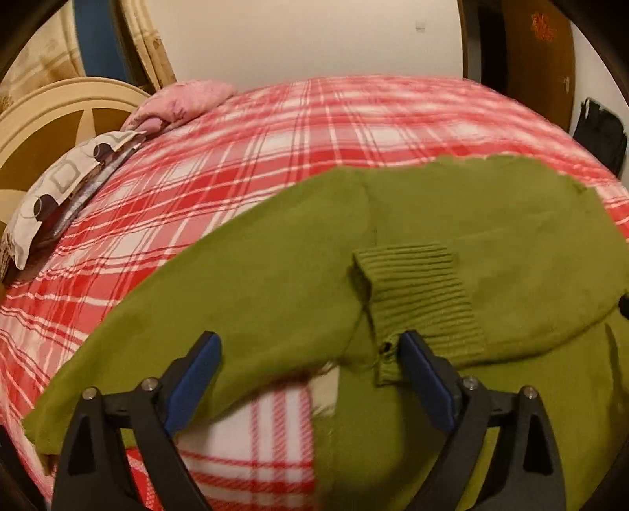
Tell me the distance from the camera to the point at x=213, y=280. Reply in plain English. 154 mm or so.
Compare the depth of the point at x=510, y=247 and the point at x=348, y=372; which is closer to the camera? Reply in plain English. Going with the point at x=348, y=372.
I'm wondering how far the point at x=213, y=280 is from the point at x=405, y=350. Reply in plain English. Approximately 125 mm.
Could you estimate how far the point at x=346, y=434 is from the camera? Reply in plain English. It's 86 mm away.
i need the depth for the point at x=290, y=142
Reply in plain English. 310 mm, roughly.
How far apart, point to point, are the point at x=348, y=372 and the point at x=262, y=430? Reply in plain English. About 52 mm, straight-line.
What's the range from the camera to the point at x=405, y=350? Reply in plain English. Around 97 mm.
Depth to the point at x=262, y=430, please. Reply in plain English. Roughly 97 mm.
